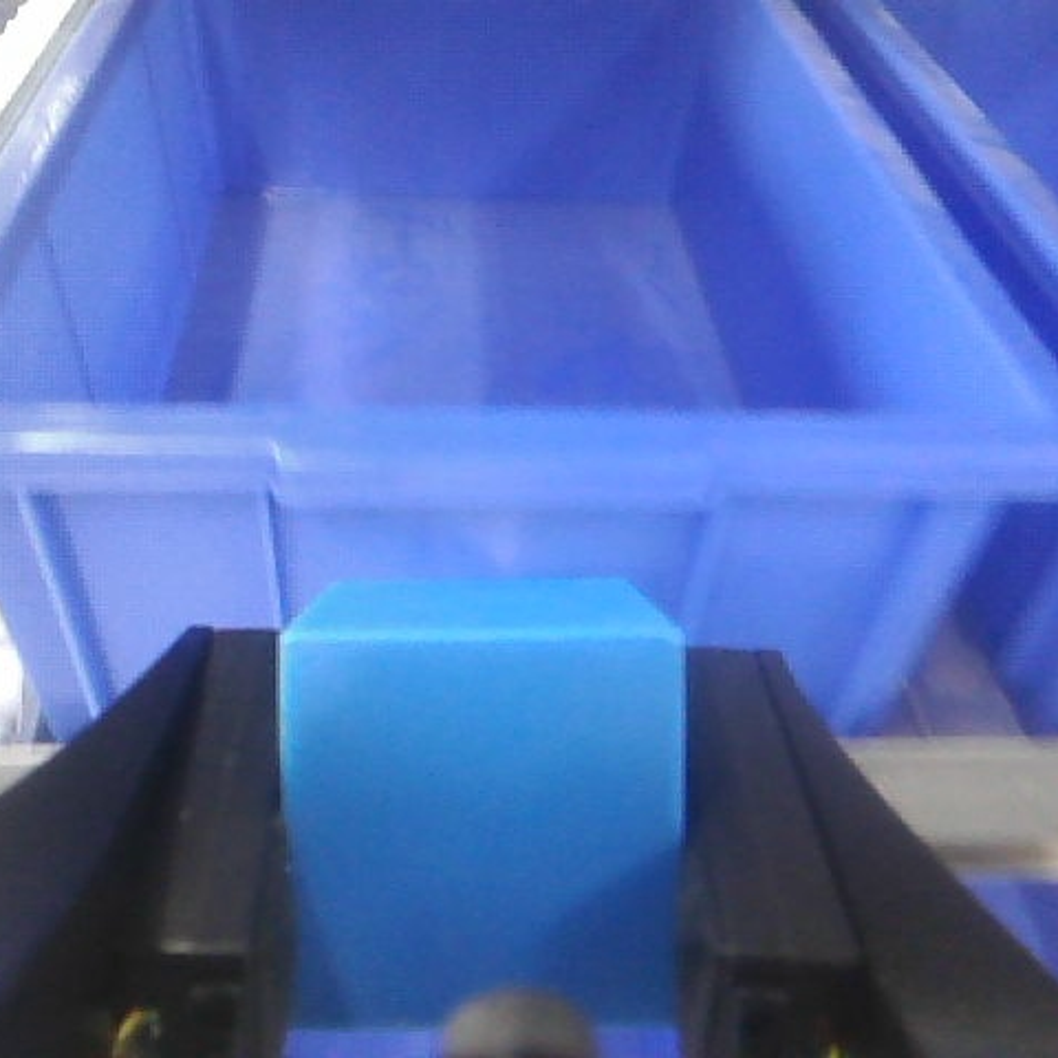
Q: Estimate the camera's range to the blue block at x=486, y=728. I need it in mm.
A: Estimated at 95 mm.
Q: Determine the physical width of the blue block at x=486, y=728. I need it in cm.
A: Roughly 3.4 cm.
